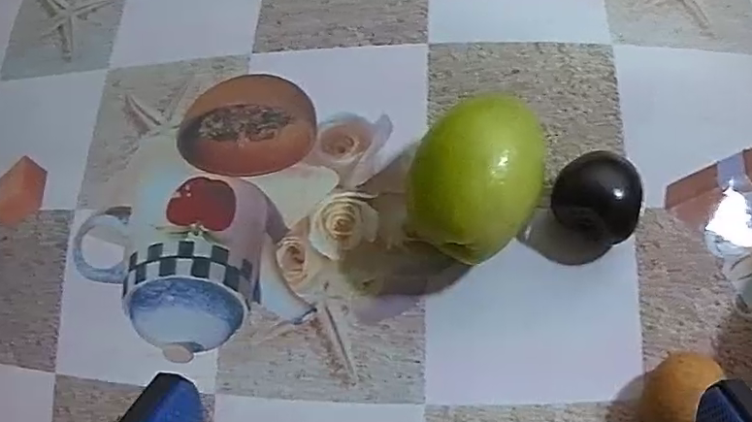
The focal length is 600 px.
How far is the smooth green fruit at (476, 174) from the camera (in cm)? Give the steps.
Physical span ≈ 3.7 cm
Edges: (418, 146), (539, 205)
Apparent span = √((539 − 418)² + (205 − 146)²) = 135 px
Depth = focal length × physical span / apparent span = 600 × 3.7 / 135 = 16.4 cm
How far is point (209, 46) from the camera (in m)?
0.216
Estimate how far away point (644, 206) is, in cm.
18.9
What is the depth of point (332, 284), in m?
0.185
